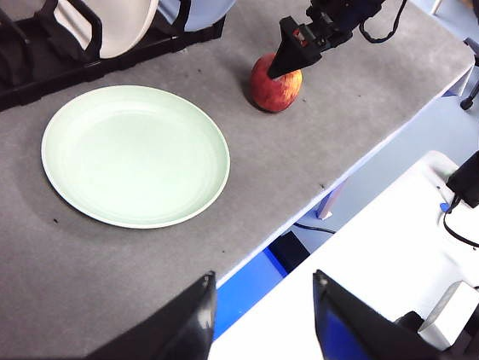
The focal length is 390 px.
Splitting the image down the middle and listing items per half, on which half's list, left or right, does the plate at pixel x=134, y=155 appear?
Left
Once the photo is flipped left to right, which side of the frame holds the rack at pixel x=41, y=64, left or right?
Right
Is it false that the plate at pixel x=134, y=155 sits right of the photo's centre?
Yes
